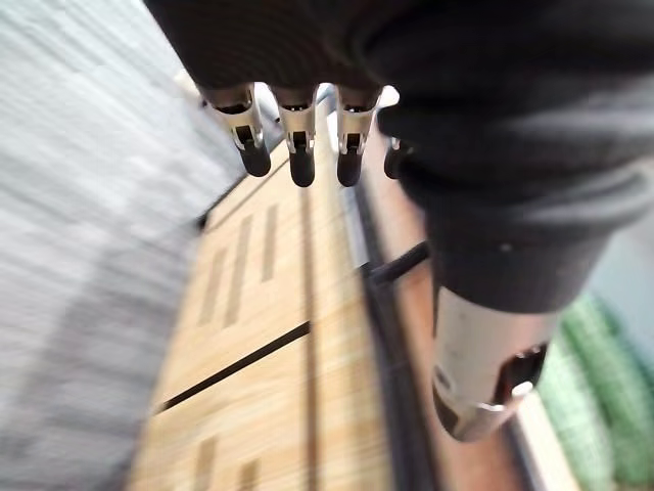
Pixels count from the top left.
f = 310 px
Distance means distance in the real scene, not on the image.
* **distance between pixel column 335, row 63 and pixel column 313, row 60:** 0.6cm.
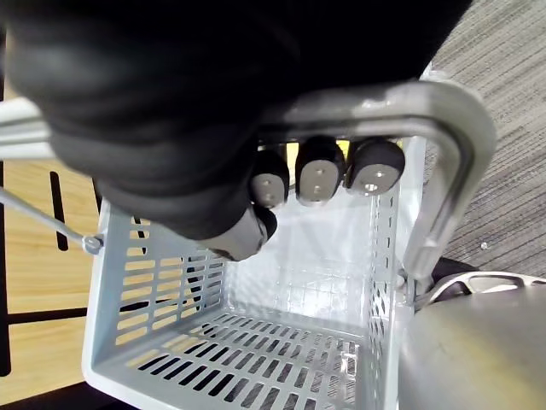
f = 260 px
* **distance between pixel column 194, row 231 and pixel column 194, row 209:** 1.3cm.
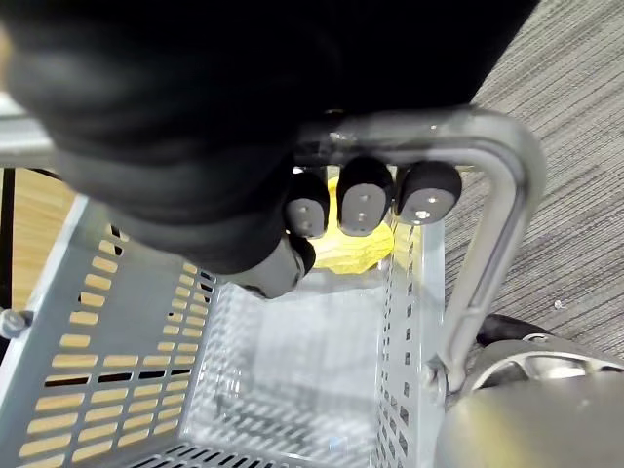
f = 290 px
* **distance between pixel column 342, row 444 and pixel column 230, row 326:** 18.1cm.
